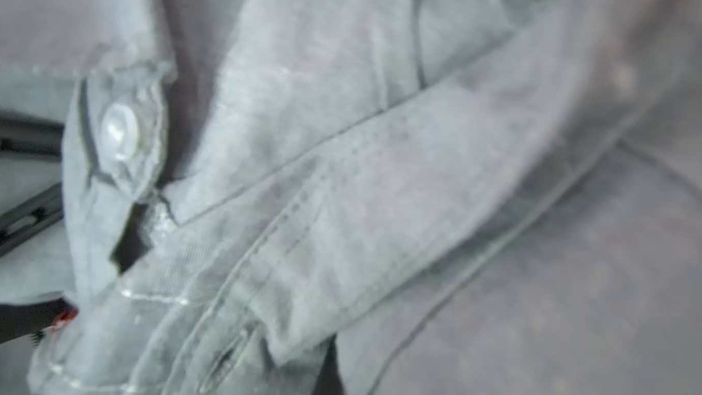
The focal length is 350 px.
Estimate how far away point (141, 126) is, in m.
0.093
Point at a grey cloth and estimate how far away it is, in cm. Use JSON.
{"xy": [466, 31], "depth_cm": 7.1}
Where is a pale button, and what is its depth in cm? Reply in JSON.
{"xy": [120, 120], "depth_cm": 9.4}
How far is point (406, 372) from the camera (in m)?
0.077
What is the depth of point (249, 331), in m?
0.100
